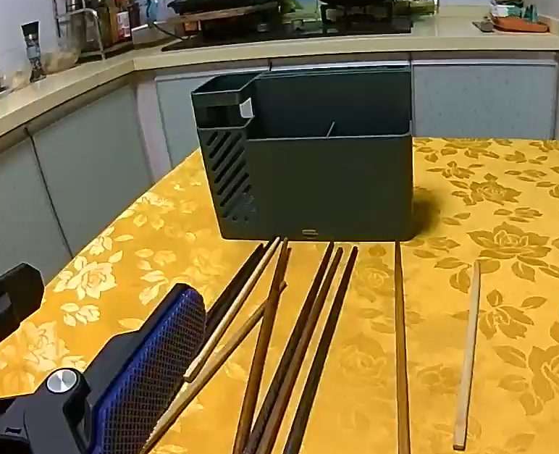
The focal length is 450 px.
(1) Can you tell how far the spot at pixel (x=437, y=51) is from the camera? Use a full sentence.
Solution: The distance from the camera to the spot at pixel (x=437, y=51) comes out to 0.972 m.
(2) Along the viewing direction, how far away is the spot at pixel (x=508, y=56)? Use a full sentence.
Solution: The z-distance from the camera to the spot at pixel (x=508, y=56) is 0.922 m.
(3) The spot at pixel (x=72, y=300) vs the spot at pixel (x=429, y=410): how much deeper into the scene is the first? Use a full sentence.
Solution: The spot at pixel (x=72, y=300) is more remote from the camera than the spot at pixel (x=429, y=410) by 0.165 m.
